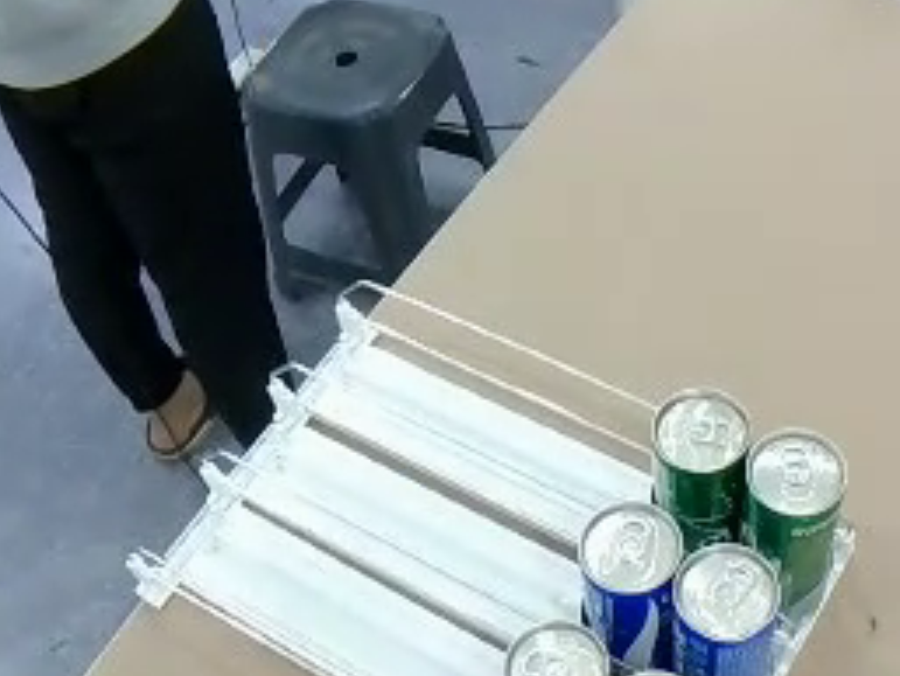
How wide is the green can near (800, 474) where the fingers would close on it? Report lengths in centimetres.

That'd be about 4.7 cm.

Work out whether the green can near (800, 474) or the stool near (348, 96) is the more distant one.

That's the stool.

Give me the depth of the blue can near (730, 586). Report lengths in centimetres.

59.8 cm, roughly.

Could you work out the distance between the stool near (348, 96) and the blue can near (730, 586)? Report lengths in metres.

Somewhere around 1.316 m.

